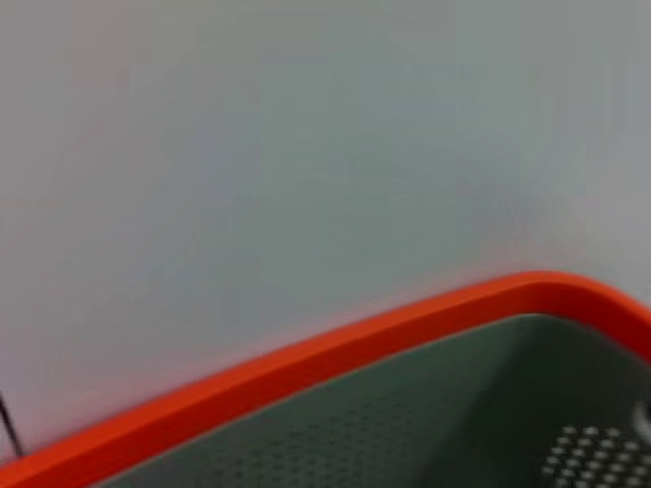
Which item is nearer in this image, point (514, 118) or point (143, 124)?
point (143, 124)

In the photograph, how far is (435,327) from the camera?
0.992 ft

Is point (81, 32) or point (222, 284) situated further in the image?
point (222, 284)

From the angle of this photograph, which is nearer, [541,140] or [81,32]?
[81,32]

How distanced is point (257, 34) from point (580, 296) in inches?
8.66

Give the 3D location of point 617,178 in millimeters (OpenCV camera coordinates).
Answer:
(162, -38, 339)

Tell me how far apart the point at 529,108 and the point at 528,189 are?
0.155 feet

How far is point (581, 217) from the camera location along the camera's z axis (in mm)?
342

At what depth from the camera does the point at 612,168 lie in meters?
0.331

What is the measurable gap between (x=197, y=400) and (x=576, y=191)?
0.218 m

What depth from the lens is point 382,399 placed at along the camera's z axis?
313 millimetres

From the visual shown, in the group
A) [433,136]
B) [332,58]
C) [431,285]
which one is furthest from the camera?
[431,285]

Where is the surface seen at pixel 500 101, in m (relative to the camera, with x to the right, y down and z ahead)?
(0.076, -0.061, 0.259)

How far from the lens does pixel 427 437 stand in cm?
36.2

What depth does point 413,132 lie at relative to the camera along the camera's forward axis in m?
0.244

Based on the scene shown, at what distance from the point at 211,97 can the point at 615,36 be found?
7.38 inches

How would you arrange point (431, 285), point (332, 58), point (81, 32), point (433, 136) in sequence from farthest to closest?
point (431, 285) → point (433, 136) → point (332, 58) → point (81, 32)

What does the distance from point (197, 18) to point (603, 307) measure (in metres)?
0.242

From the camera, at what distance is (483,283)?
1.052 ft

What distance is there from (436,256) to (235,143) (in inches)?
5.05

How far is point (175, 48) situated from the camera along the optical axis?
179mm

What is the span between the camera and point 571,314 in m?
0.326

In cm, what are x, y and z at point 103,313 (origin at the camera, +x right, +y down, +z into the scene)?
(-7.5, 2.3, 21.6)
